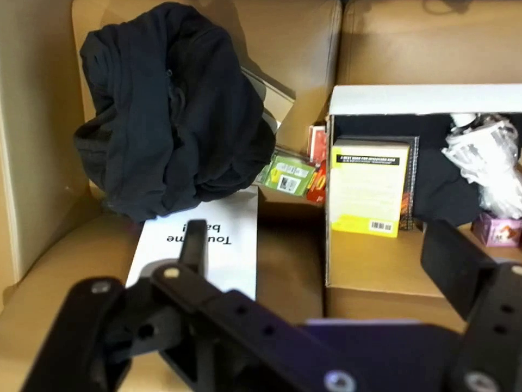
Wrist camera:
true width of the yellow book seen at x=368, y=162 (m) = 0.140
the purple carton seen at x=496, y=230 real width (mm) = 57
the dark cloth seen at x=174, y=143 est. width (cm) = 35.0
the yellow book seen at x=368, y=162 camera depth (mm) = 764
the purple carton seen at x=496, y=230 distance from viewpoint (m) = 0.765
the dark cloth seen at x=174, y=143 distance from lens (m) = 0.705
